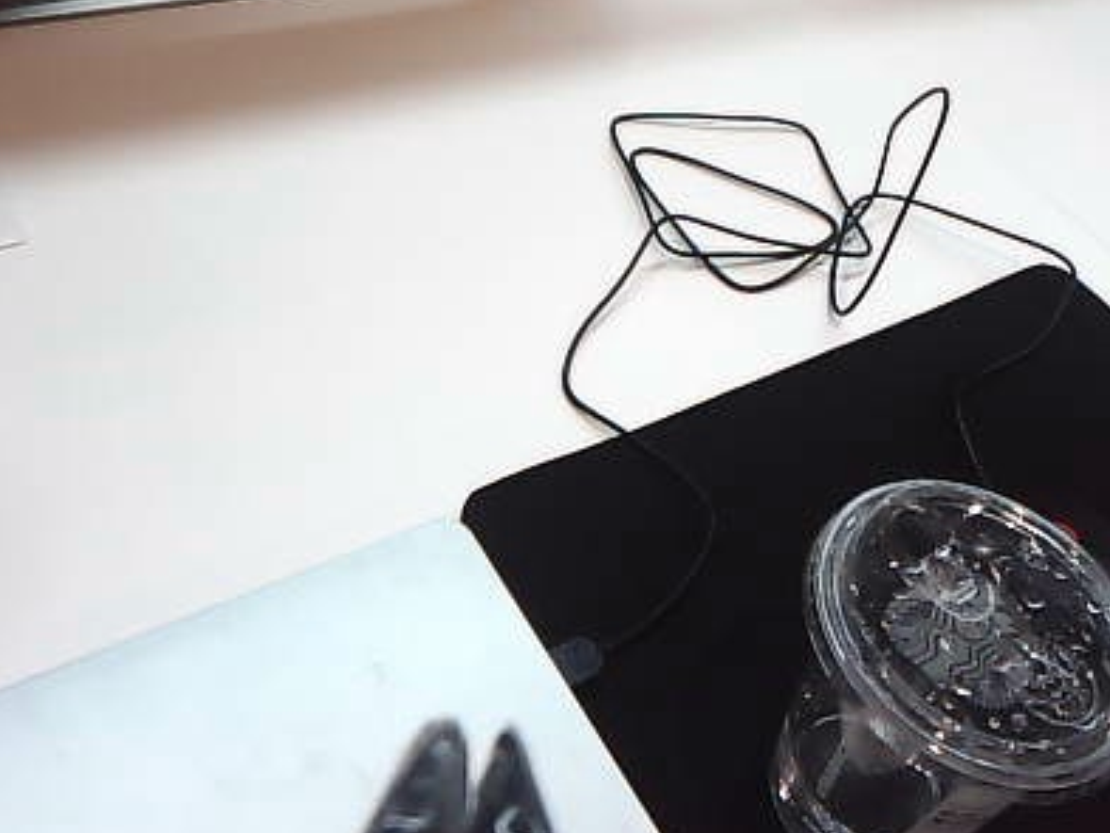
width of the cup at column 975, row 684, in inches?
Somewhere near 4.3 in.
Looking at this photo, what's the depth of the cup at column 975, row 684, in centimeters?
It's roughly 34.3 cm from the lens.
